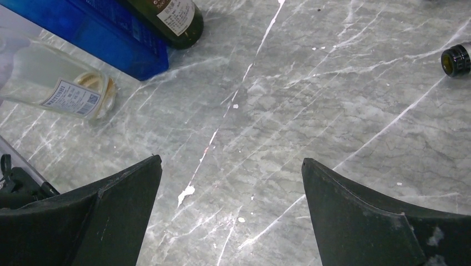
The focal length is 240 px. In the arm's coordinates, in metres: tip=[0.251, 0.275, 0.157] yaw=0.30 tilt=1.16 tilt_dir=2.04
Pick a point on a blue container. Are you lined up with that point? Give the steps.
Blue container: at (94, 23)
Spot straight below the gripper: (281, 177)
Gap right in the picture ~ -0.174 m
Gap up in the picture ~ 0.164 m
Picture right, in the arm's axes = (cos(yaw), sin(yaw)) = (cos(0.30), sin(0.30)) = (0.955, 0.296)
Picture up, in the arm's axes = (-sin(yaw), cos(yaw)) = (-0.296, 0.955)
Move = gap right * picture right + gap up * picture up = -0.174 * (0.955, 0.296) + 0.164 * (-0.296, 0.955) = (-0.215, 0.105) m
New position = tip + move = (0.251, 0.275) + (-0.215, 0.105) = (0.036, 0.380) m
Distance to move = sqrt((-0.215)**2 + 0.105**2) = 0.239 m
Lined up (within 0.02 m)? 0.239 >= 0.02, so no
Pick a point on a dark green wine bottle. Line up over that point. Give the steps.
Dark green wine bottle: at (172, 16)
Spot straight below the gripper: (281, 177)
Gap right in the picture ~ -0.115 m
Gap up in the picture ~ 0.200 m
Picture right, in the arm's axes = (cos(yaw), sin(yaw)) = (cos(0.30), sin(0.30)) = (0.955, 0.296)
Picture up, in the arm's axes = (-sin(yaw), cos(yaw)) = (-0.296, 0.955)
Move = gap right * picture right + gap up * picture up = -0.115 * (0.955, 0.296) + 0.200 * (-0.296, 0.955) = (-0.169, 0.157) m
New position = tip + move = (0.251, 0.275) + (-0.169, 0.157) = (0.082, 0.432) m
Distance to move = sqrt((-0.169)**2 + 0.157**2) = 0.231 m
Lined up already (within 0.02 m)? 0.231 >= 0.02, so no
